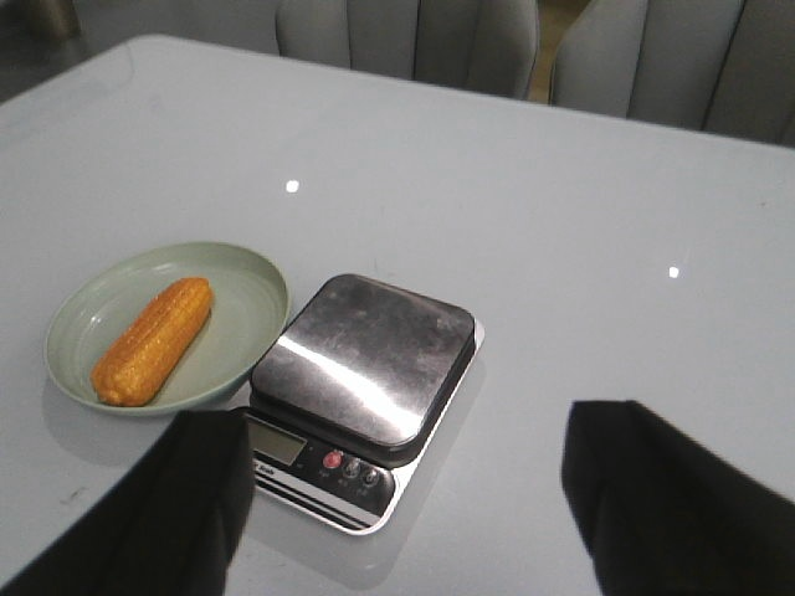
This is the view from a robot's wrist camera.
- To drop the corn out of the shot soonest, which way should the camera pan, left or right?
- right
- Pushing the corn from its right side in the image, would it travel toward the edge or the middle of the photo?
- the edge
